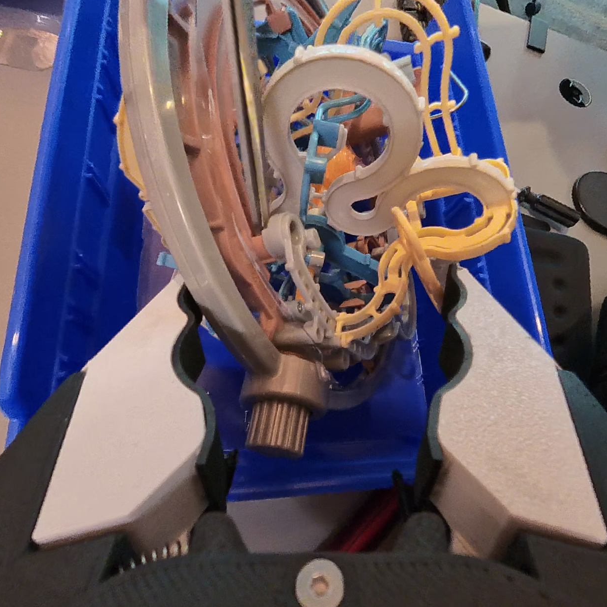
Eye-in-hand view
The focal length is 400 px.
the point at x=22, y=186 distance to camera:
26.9 cm.
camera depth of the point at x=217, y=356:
24.6 cm.
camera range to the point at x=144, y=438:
7.4 cm.
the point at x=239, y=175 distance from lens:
12.1 cm.
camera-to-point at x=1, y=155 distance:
27.4 cm.
